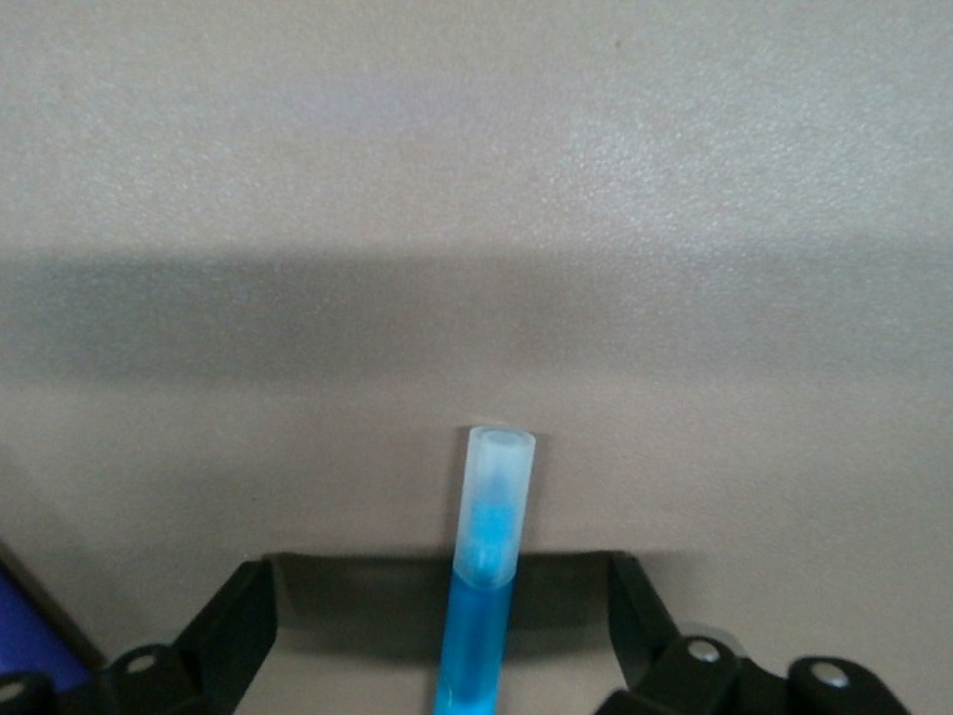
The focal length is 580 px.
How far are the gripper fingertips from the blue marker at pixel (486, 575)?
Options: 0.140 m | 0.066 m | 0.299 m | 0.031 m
0.031 m
